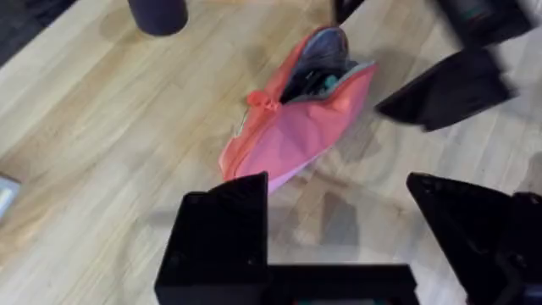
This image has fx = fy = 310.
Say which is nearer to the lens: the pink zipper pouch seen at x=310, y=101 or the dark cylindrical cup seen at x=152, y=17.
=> The pink zipper pouch
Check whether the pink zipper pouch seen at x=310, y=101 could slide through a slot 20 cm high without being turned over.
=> Yep
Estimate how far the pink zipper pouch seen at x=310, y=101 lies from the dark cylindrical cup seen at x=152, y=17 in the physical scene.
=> Around 23.7 cm
